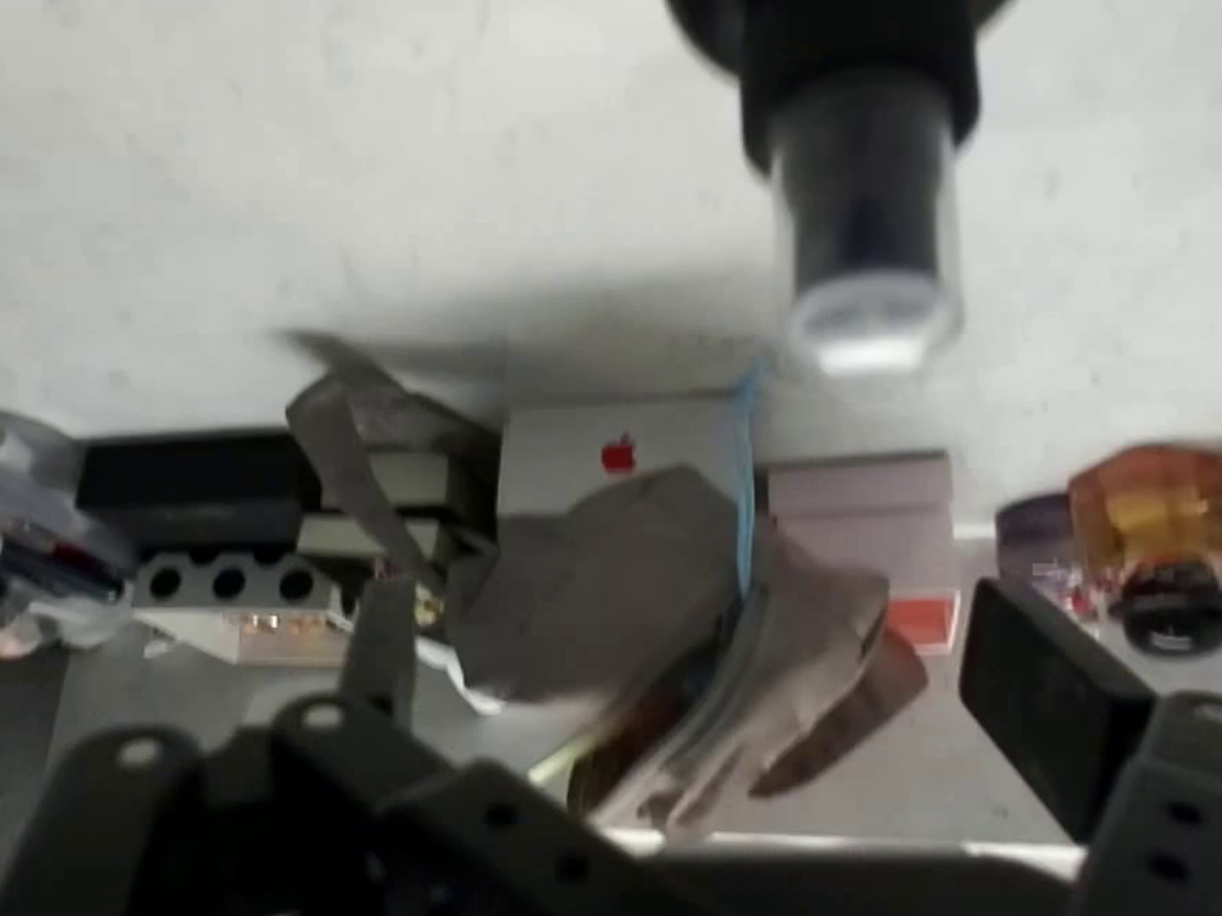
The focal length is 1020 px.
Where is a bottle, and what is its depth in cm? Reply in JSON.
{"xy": [1151, 503], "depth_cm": 41.3}
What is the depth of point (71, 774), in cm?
10.4
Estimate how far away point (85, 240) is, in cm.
31.8
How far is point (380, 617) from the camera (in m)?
0.14
